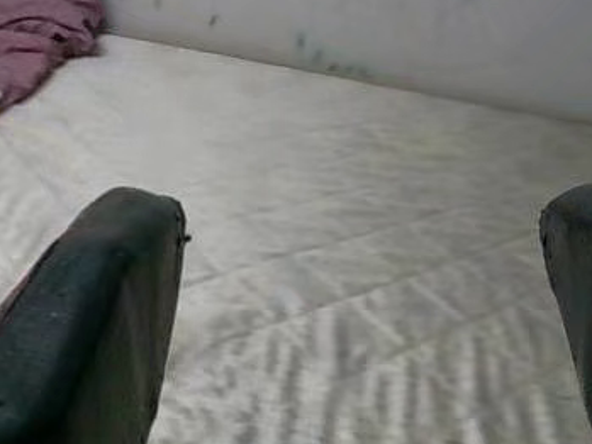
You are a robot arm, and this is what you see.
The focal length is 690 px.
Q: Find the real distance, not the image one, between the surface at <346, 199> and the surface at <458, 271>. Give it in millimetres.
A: About 194 mm
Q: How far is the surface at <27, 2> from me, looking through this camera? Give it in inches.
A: About 48.9 in
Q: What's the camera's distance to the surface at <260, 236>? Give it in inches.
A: About 33.8 in
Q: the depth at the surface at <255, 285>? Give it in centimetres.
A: About 77.5 cm
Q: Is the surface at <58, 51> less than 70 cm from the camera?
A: Nope
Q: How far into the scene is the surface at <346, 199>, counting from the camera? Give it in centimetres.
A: About 96.5 cm
